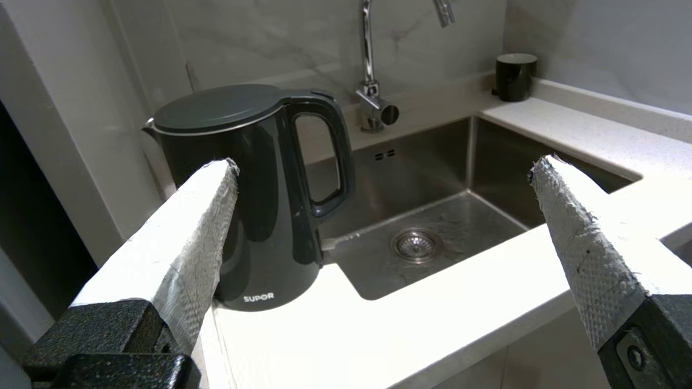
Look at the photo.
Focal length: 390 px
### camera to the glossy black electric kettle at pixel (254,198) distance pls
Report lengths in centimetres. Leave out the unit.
37

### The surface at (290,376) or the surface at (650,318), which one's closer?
surface at (650,318)

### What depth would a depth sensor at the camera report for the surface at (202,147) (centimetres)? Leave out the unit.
34

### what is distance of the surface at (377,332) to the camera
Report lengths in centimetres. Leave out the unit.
41

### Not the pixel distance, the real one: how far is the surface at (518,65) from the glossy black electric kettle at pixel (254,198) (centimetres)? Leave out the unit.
74

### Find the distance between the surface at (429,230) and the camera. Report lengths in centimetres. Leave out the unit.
88

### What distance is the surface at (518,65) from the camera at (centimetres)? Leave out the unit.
86

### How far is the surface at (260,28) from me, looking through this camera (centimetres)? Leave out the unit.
71

